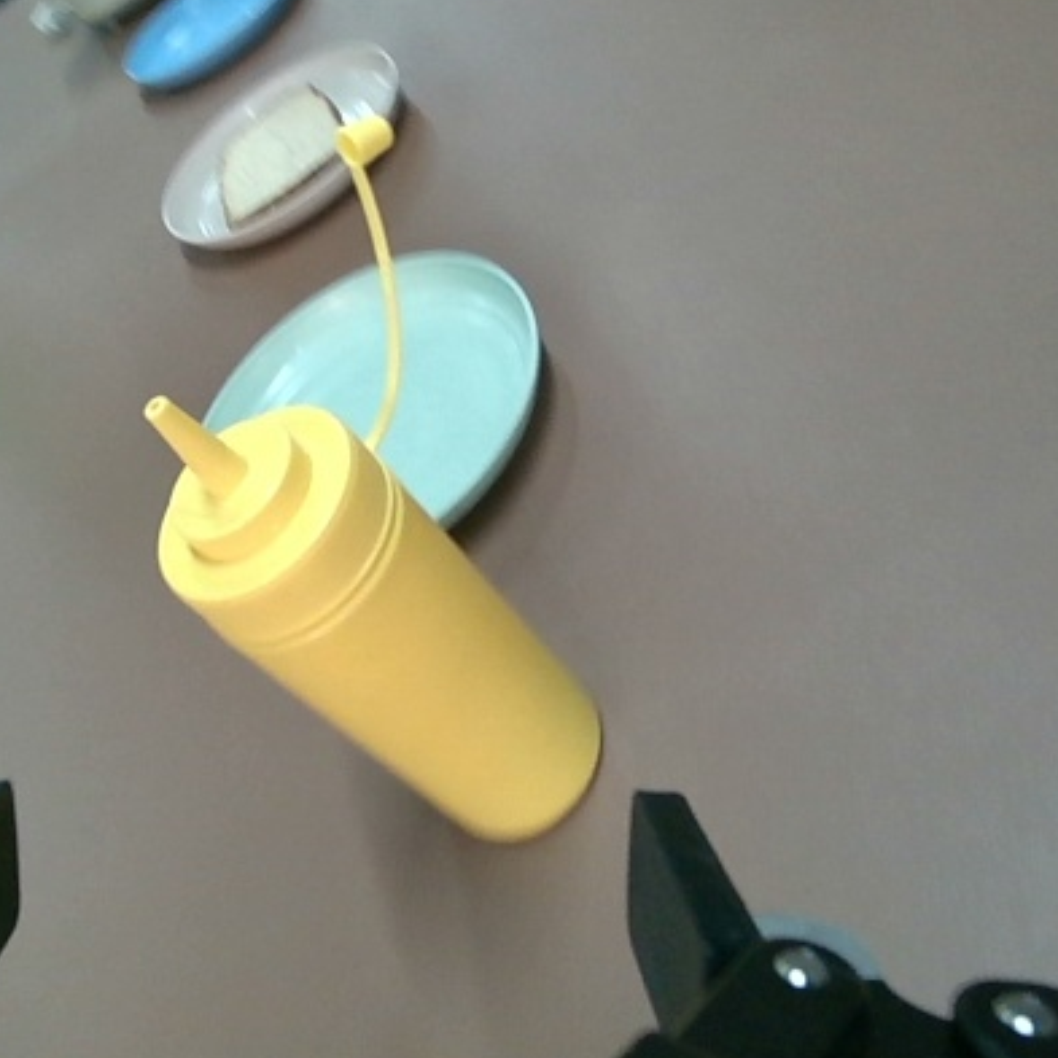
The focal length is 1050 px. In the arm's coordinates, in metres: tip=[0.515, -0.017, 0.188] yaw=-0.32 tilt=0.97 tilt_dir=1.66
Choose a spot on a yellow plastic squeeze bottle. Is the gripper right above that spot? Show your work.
Yellow plastic squeeze bottle: pixel (297, 545)
Spot straight below the gripper: (714, 1045)
Error right in the image ≈ -0.029 m
Error up in the image ≈ 0.080 m
Image right, in the arm's axes = (cos(yaw), sin(yaw)) = (cos(-0.32), sin(-0.32)) = (0.949, -0.315)
Image up, in the arm's axes = (-sin(yaw), cos(yaw)) = (0.315, 0.949)
Move = error right * image right + error up * image up = -0.029 * (0.949, -0.315) + 0.080 * (0.315, 0.949) = (-0.002, 0.085) m
Goal = tip + move = (0.515, -0.017) + (-0.002, 0.085) = (0.513, 0.068) m
Length of the move = sqrt((-0.002)^2 + 0.085^2) = 0.085 m
Lined up (within 0.02 m)? 0.085 >= 0.02, so no
